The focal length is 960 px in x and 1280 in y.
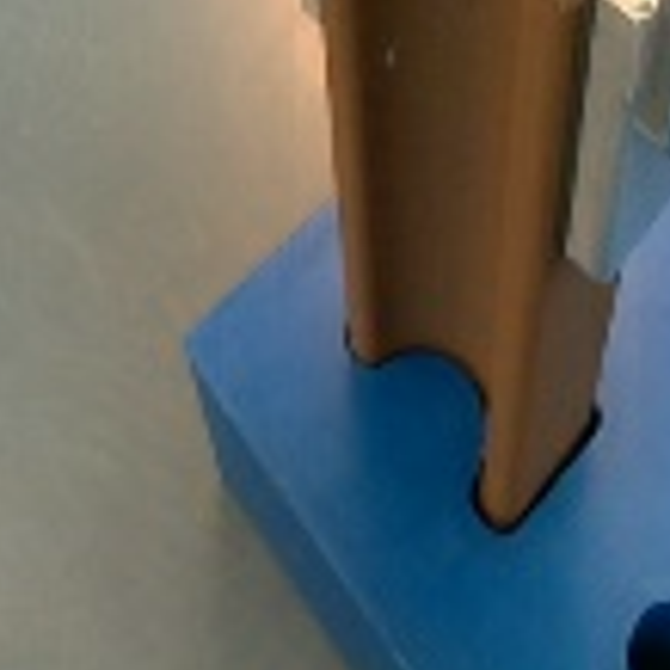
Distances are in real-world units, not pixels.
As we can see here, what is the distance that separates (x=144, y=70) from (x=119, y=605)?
137mm

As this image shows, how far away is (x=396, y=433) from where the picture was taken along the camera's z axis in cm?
20.0

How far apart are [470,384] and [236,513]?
77mm

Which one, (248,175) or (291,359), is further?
(248,175)

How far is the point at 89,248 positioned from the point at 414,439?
0.13m

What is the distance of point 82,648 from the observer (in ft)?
0.79

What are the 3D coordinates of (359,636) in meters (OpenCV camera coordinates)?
(0.005, 0.046, 0.200)

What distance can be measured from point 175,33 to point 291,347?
0.14 metres

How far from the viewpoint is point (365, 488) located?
0.20 m

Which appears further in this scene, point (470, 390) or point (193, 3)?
point (193, 3)

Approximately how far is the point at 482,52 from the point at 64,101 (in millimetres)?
207

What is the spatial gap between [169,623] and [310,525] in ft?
0.21

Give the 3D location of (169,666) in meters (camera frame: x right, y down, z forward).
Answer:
(-0.039, 0.059, 0.236)

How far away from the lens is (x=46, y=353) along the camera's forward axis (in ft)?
0.91

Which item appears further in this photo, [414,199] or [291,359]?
[291,359]

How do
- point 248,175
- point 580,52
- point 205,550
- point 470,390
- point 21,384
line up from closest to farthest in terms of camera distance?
point 580,52
point 470,390
point 205,550
point 21,384
point 248,175

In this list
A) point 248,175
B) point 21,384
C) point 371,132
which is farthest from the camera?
point 248,175

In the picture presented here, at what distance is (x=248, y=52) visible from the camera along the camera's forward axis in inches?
12.51

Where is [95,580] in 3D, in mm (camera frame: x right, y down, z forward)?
(-59, 46, 247)

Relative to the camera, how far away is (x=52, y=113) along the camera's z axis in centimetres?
31.3

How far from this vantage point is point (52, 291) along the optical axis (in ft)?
0.93

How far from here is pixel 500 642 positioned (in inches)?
7.12

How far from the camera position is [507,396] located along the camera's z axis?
0.16 metres
